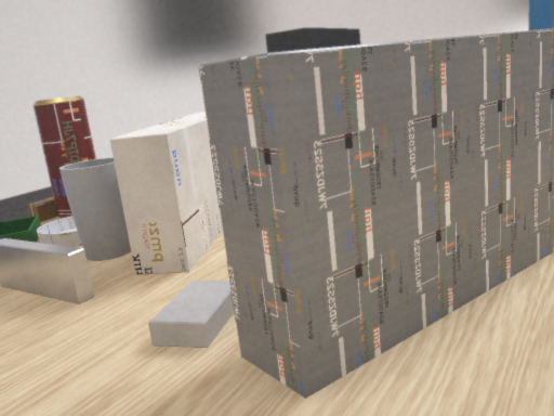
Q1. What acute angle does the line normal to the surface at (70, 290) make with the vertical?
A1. 89 degrees.

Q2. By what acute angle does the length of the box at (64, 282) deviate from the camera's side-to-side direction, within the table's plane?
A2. 32 degrees.

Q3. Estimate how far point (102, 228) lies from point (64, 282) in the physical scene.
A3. 8.2 centimetres.

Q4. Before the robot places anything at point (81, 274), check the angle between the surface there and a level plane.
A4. 90 degrees.

